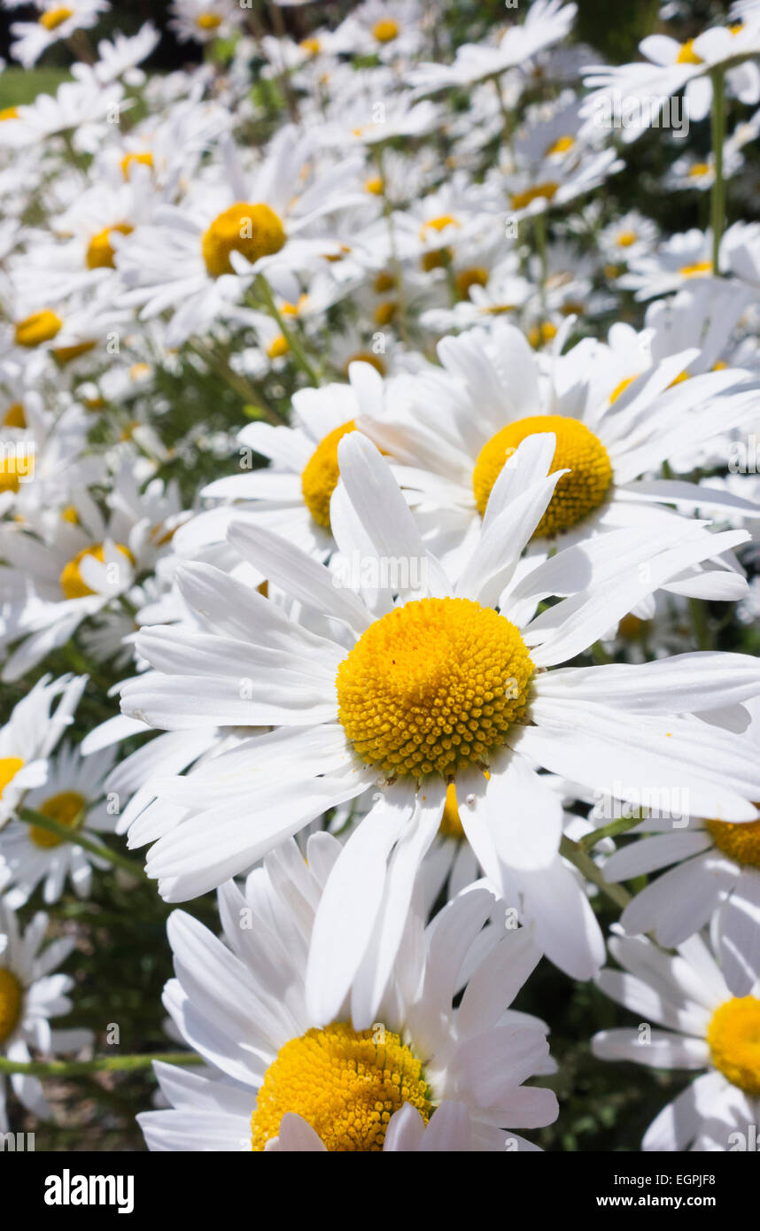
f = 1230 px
A string stretched from the ox-eye daisy bloom at pixel (x=356, y=1044) to the yellow disc floret at pixel (x=432, y=687) would measure 4.7 cm.
In this image, the depth of the yellow disc floret at pixel (x=432, y=687) is roughly 15.1 cm.
For point (x=571, y=392) versus the ox-eye daisy bloom at pixel (x=356, y=1044), closer to the camera is the ox-eye daisy bloom at pixel (x=356, y=1044).
The real-world distance between point (x=738, y=938) and point (x=571, y=392) is approximately 8.9 cm.
From the viewpoint of this photo, point (x=757, y=993) is 18.6 cm away.
The real-world distance between point (x=279, y=504) and point (x=757, y=993) is approximately 11.4 cm.
Between point (x=279, y=504) and point (x=738, y=938), the one lying at greater depth is point (x=279, y=504).
